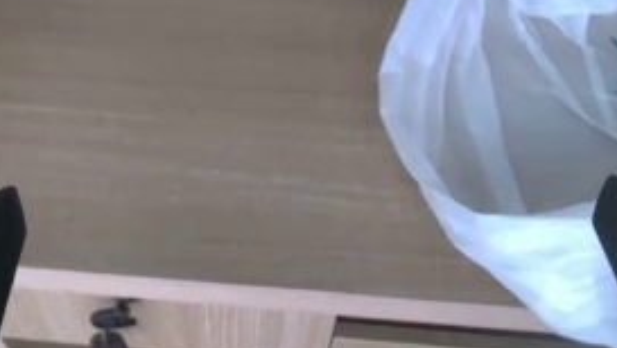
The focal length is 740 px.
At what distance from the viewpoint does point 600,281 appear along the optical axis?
1.352 feet

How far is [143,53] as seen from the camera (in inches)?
21.85

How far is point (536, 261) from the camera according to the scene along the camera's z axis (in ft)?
1.342

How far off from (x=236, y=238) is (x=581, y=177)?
0.777 feet

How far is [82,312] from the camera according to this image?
1.592 feet

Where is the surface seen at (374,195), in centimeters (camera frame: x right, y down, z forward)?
(4.0, 1.5, 49.4)

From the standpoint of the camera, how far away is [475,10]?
1.897 feet

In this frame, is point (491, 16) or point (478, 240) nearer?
point (478, 240)

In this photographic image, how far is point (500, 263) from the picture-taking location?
0.422 m

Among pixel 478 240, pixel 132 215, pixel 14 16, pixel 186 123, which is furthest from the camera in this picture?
pixel 14 16

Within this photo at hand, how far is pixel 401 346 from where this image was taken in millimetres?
541

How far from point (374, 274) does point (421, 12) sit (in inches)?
7.37

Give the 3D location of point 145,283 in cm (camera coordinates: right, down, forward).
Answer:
(-10.0, 6.6, 44.0)

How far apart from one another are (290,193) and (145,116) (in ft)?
0.386

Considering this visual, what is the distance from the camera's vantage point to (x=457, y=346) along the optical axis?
0.539m

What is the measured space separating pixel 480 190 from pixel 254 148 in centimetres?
15.1

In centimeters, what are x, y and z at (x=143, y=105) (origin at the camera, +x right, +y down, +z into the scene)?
(-11.8, -4.8, 52.3)

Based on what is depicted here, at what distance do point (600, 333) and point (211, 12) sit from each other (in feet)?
1.182

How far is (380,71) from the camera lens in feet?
1.685

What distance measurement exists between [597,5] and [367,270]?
0.301m

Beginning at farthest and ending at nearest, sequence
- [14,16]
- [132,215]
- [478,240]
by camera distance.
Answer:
[14,16] > [132,215] > [478,240]

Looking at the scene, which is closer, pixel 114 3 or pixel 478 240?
pixel 478 240

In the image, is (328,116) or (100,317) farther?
(328,116)
